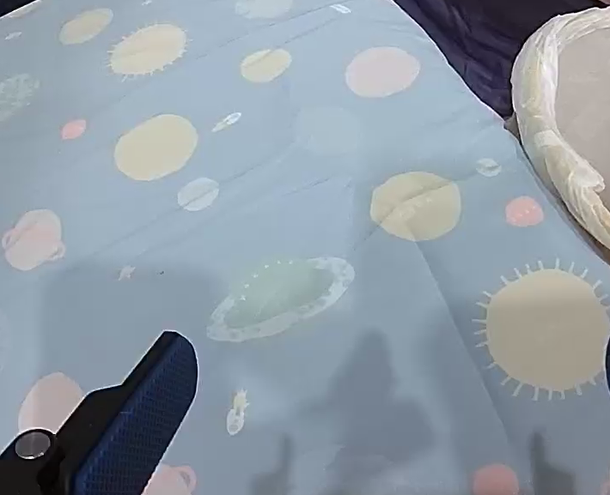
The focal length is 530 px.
Looking through the camera, the light blue planet-print tablecloth at [94, 181] is about 30 cm away.
Looking through the camera, point [446, 411] is about 21 cm away.
Looking through the camera, point [26, 53] is about 39 cm away.
